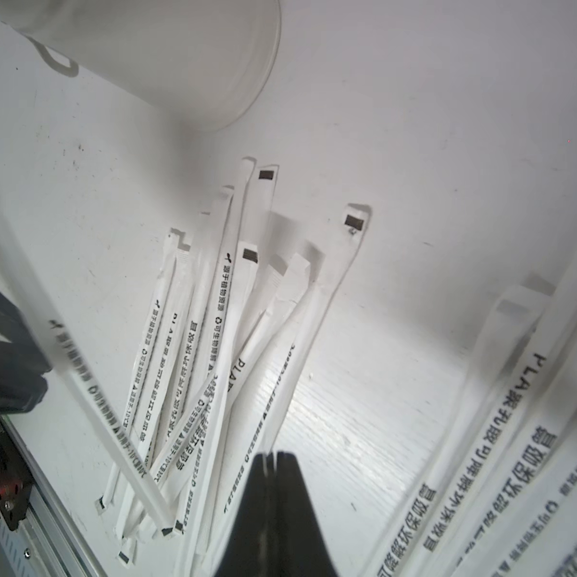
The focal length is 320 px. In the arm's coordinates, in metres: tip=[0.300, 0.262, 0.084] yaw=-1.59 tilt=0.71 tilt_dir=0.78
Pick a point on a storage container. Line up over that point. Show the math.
Storage container: pixel (177, 60)
Spot straight below the gripper: (352, 396)
Offset right in the image ≈ -0.065 m
Offset up in the image ≈ 0.148 m
Image right, in the arm's axes = (cos(yaw), sin(yaw)) = (cos(-1.59), sin(-1.59)) = (-0.019, -1.000)
Image up, in the arm's axes = (-sin(yaw), cos(yaw)) = (1.000, -0.019)
Move = offset right × image right + offset up × image up = -0.065 × (-0.019, -1.000) + 0.148 × (1.000, -0.019) = (0.149, 0.062) m
New position = tip + move = (0.300, 0.262) + (0.149, 0.062) = (0.449, 0.324) m
Distance to move = √(0.149² + 0.062²) = 0.161 m
Lined up before moving (within 0.02 m)? 0.161 ≥ 0.02, so no
